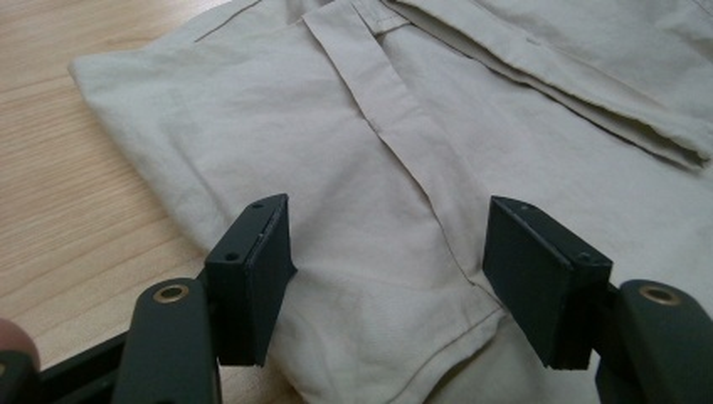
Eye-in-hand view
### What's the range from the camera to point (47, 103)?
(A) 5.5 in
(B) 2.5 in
A

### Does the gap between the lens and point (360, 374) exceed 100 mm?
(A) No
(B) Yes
A

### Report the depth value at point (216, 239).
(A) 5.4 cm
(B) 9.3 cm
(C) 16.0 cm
B

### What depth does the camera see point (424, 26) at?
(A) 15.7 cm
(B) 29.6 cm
A

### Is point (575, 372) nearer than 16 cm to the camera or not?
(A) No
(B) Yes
B

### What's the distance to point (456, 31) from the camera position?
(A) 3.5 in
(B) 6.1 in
B

